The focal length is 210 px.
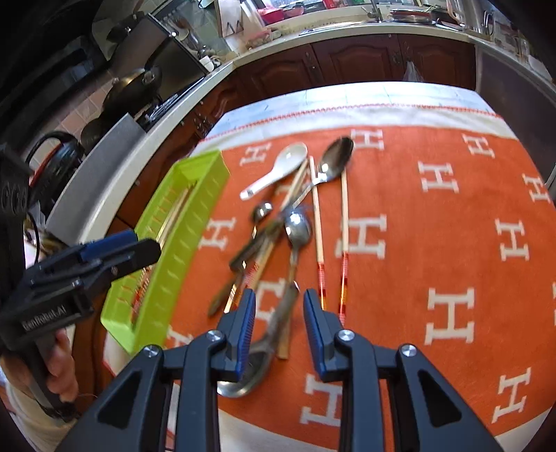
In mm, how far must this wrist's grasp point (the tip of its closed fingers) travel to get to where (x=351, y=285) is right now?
70

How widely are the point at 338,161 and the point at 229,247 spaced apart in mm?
158

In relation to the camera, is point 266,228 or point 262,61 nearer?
point 266,228

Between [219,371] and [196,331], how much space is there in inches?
6.25

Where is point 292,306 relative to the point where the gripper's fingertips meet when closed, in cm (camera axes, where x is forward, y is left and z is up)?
(4.7, -1.0, -2.0)

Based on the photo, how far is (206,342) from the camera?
72 mm

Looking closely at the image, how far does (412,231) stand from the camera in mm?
166

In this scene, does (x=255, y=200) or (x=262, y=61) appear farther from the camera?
(x=262, y=61)

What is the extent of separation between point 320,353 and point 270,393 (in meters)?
0.112

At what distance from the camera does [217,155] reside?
0.912 ft

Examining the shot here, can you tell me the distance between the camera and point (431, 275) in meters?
0.141

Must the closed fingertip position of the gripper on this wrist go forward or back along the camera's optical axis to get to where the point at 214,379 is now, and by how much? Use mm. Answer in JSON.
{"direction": "back", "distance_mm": 67}

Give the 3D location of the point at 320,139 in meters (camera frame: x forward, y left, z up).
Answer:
(0.277, -0.060, 0.143)

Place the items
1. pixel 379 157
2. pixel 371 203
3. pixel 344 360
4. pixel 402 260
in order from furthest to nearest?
1. pixel 379 157
2. pixel 371 203
3. pixel 402 260
4. pixel 344 360

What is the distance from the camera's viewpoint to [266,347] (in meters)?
0.158

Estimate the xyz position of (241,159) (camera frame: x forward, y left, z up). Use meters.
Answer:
(0.328, 0.061, 0.132)

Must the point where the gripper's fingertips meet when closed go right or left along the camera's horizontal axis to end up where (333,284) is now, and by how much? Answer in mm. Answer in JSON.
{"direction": "right", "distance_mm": 45}

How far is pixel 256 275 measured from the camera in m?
0.202

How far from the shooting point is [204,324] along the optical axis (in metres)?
0.202

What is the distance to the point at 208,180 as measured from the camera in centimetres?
27.0

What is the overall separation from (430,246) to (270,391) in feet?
0.605

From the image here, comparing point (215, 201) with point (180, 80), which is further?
point (180, 80)

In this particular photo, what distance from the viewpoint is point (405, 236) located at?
0.167 metres

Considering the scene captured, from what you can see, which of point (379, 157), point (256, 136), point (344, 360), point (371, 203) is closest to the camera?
point (344, 360)

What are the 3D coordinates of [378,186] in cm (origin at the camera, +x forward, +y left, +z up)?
(20.3, -10.6, 5.7)

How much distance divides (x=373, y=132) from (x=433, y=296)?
225 millimetres

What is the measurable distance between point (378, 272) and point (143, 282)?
0.306m
